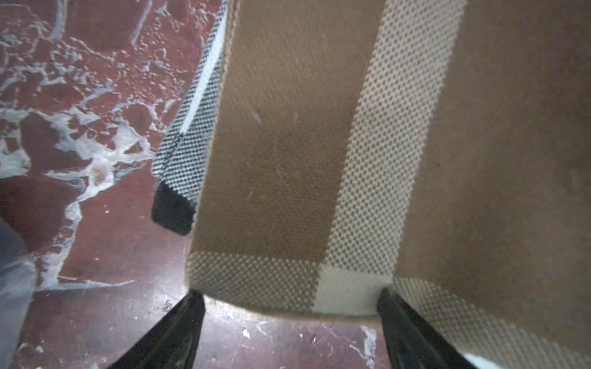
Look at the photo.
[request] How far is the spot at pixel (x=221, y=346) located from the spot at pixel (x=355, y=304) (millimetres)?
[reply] ~104 mm
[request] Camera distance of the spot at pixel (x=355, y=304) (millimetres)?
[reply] ~92 mm
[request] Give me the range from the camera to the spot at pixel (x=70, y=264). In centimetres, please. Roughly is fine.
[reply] ~13 cm
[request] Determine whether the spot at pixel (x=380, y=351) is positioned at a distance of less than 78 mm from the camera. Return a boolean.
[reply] false
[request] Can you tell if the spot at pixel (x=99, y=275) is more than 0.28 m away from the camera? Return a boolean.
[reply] false
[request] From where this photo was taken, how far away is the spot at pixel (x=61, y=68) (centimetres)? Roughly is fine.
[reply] ~12 cm
